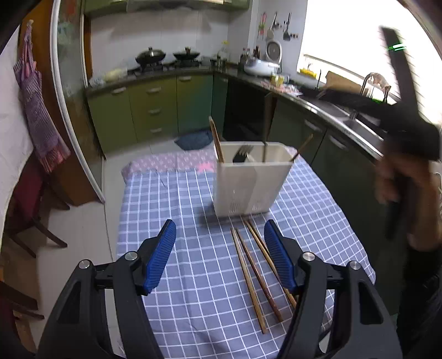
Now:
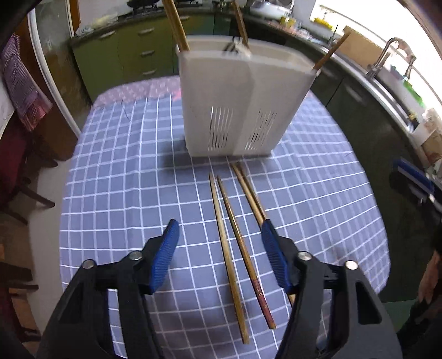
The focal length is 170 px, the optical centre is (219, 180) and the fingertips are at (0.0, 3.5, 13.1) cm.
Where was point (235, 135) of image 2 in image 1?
[246, 203]
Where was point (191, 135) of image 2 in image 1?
[219, 205]
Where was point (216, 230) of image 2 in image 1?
[238, 261]
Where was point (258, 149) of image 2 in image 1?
[260, 208]
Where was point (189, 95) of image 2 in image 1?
[221, 184]
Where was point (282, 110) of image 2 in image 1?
[274, 186]
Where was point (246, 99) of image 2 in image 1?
[253, 184]
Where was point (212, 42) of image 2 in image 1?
[230, 146]
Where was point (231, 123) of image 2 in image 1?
[244, 197]
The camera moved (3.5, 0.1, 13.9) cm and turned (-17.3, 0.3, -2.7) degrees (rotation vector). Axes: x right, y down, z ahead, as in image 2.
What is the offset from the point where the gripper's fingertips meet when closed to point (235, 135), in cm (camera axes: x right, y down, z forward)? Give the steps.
Same point in image 1: (246, 203)
Lens distortion: too large to triangulate
Estimated depth ≈ 21.5 cm
Right of the camera ≈ 2.1 cm
Down from the camera ≈ -5.9 cm
From the fingertips = (right, down, depth) − fingertips = (2.1, -5.9, 21.5) − (0.0, 3.5, 13.1) = (2.1, -9.4, 8.4) cm
Between the fingers? no
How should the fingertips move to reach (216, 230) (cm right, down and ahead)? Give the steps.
Same point in image 1: (238, 261)
Lens distortion: too large to triangulate
Estimated depth ≈ 20.6 cm
Right of the camera = (x − centre x) × depth / focal length = (216 − 219) × 20.6 / 170 = -0.4 cm
Down from the camera = (y − centre y) × depth / focal length = (230 − 180) × 20.6 / 170 = 6.1 cm
From the fingertips = (right, down, depth) − fingertips = (-0.4, 6.1, 20.6) − (0.0, 3.5, 13.1) = (-0.4, 2.6, 7.5) cm
Between the fingers? no
